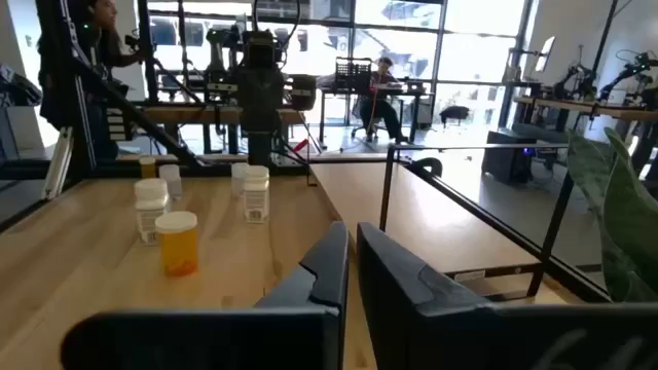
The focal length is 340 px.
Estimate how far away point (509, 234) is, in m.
0.462
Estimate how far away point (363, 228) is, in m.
0.099
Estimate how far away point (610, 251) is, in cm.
18.1
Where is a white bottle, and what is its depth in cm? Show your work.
Location: (151, 201)
Opposite edges: (150, 179), (154, 243)
Size in the image = √((154 − 150)² + (243 − 179)²) = 64 px
True size ≈ 8.9 cm
Depth = focal length × true size ÷ size in the image = 340 × 8.9 ÷ 64 = 47.3 cm
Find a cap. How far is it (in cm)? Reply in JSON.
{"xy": [175, 222], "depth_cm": 38.1}
